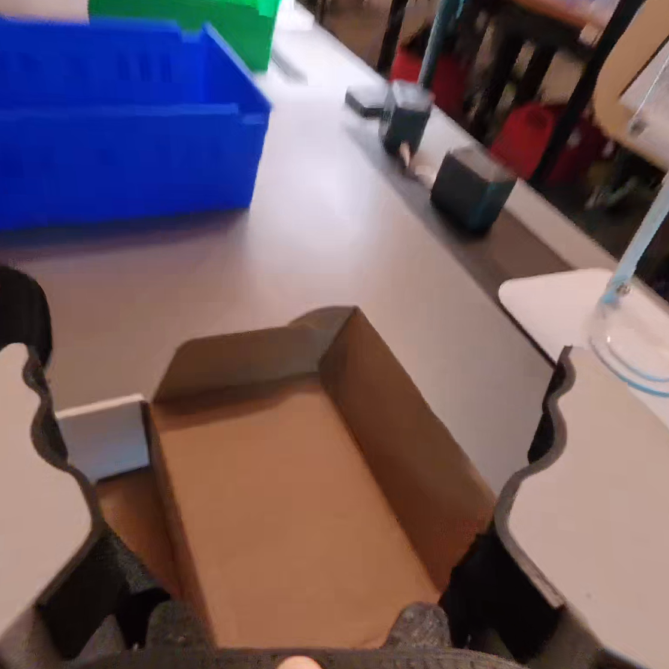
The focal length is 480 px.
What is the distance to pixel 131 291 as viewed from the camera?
0.380 m

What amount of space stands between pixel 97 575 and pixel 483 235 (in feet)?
1.778

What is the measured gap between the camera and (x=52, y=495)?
0.071 m

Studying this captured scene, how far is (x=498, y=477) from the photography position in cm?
32.8

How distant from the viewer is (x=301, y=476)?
24.1 centimetres

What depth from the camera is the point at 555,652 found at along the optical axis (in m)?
0.062

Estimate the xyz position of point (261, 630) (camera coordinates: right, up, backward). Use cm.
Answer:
(-3.0, -12.0, -18.7)

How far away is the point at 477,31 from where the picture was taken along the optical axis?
8.593ft

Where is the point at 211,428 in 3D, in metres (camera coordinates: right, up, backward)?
(-0.066, -0.051, -0.248)

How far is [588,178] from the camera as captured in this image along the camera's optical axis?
2.563 m

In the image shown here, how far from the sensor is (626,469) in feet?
0.278

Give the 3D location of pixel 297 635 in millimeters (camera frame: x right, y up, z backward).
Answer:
(-16, -123, -189)

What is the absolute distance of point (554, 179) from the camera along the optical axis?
94.70 inches

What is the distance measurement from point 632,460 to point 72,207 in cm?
45.0
